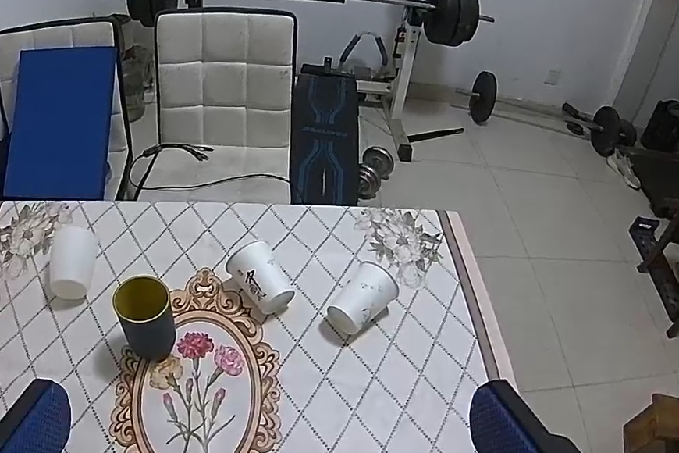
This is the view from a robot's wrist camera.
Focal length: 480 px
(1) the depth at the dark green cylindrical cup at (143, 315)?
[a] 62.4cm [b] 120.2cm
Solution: [a]
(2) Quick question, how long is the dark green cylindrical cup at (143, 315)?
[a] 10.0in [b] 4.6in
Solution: [b]
